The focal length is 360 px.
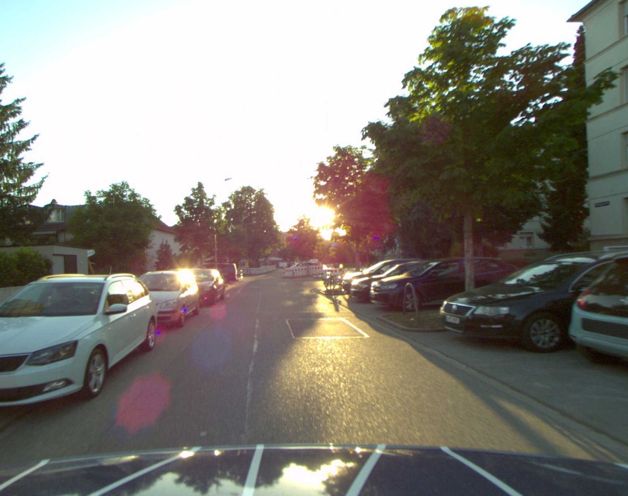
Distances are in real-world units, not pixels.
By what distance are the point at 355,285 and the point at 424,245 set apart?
26937 mm

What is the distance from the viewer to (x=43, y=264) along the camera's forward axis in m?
14.3

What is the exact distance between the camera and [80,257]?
17.5m

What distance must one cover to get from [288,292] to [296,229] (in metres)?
20.3

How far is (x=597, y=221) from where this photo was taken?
20537 mm

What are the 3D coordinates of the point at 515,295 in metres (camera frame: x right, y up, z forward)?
(3.44, -0.85, 6.94)

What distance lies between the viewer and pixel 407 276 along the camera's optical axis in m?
12.1

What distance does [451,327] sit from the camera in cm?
657

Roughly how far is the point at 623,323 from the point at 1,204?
3901cm

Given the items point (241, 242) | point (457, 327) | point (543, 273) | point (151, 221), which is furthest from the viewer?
point (241, 242)

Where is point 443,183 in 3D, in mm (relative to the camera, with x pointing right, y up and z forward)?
(2348, 1216, 7379)

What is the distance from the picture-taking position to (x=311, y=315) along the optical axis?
449 inches

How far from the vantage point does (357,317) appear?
11.1m

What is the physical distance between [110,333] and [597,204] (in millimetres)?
23367

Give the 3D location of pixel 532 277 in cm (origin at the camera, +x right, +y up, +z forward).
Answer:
(398, -59, 745)

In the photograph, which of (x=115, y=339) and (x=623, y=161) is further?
(x=623, y=161)

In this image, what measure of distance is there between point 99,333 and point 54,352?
2.52ft

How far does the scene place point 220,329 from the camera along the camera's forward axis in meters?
9.10

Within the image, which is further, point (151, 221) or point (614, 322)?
point (151, 221)

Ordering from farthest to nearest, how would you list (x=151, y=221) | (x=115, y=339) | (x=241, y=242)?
(x=241, y=242) → (x=151, y=221) → (x=115, y=339)

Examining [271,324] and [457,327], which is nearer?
[457,327]

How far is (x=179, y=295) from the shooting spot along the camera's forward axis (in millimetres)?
9156

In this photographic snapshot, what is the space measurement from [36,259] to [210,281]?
7728 mm
